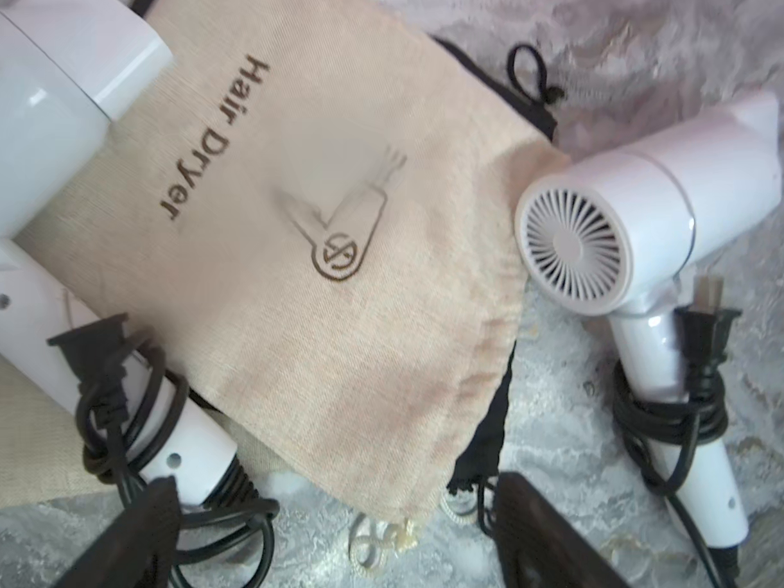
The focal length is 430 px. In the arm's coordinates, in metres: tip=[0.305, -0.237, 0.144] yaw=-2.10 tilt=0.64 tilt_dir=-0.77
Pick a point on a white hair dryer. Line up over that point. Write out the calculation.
White hair dryer: at (635, 212)
Where the gripper would land: (297, 399)
Offset right in the image ≈ 0.143 m
Offset up in the image ≈ 0.078 m
Image right, in the arm's axes = (cos(yaw), sin(yaw)) = (cos(-2.10), sin(-2.10)) = (-0.505, -0.863)
Image up, in the arm's axes = (-sin(yaw), cos(yaw)) = (0.863, -0.505)
Move = offset right × image right + offset up × image up = 0.143 × (-0.505, -0.863) + 0.078 × (0.863, -0.505) = (-0.005, -0.163) m
Goal = tip + move = (0.305, -0.237) + (-0.005, -0.163) = (0.300, -0.400) m
Distance to move = √((-0.005)² + (-0.163)²) = 0.163 m
Already lined up (within 0.02 m)? 0.163 ≥ 0.02, so no
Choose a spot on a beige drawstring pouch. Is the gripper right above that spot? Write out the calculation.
Beige drawstring pouch: at (285, 215)
Where the gripper would land: (297, 399)
Offset right in the image ≈ -0.007 m
Offset up in the image ≈ 0.085 m
Image right, in the arm's axes = (cos(yaw), sin(yaw)) = (cos(-2.10), sin(-2.10)) = (-0.505, -0.863)
Image up, in the arm's axes = (-sin(yaw), cos(yaw)) = (0.863, -0.505)
Move = offset right × image right + offset up × image up = -0.007 × (-0.505, -0.863) + 0.085 × (0.863, -0.505) = (0.077, -0.037) m
Goal = tip + move = (0.305, -0.237) + (0.077, -0.037) = (0.382, -0.274) m
Distance to move = √(0.077² + (-0.037)²) = 0.085 m
Lined up (within 0.02 m)? 0.085 ≥ 0.02, so no
